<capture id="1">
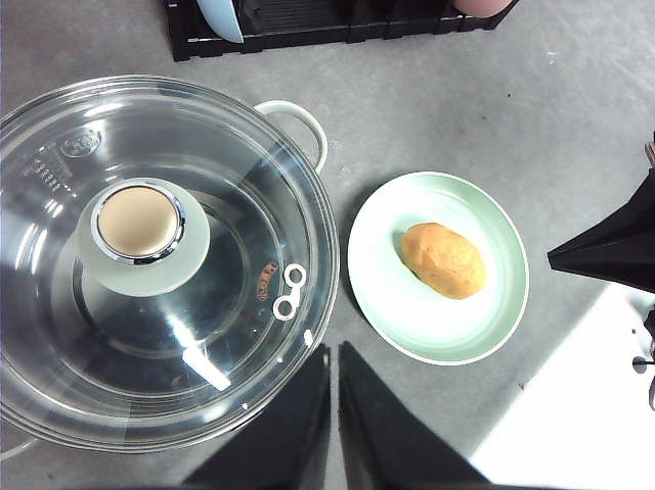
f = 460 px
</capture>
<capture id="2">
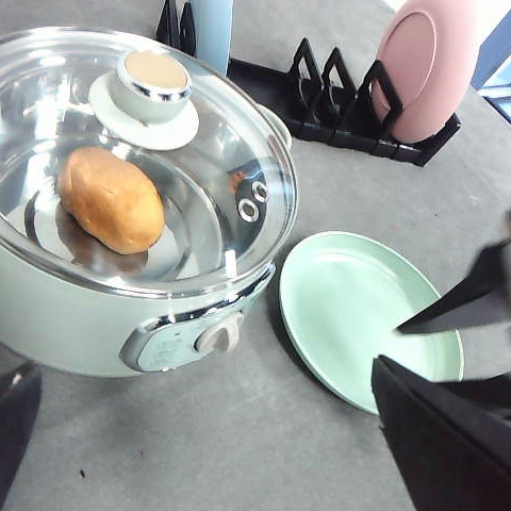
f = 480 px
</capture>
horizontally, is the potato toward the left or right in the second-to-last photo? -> right
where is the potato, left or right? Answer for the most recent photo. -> left
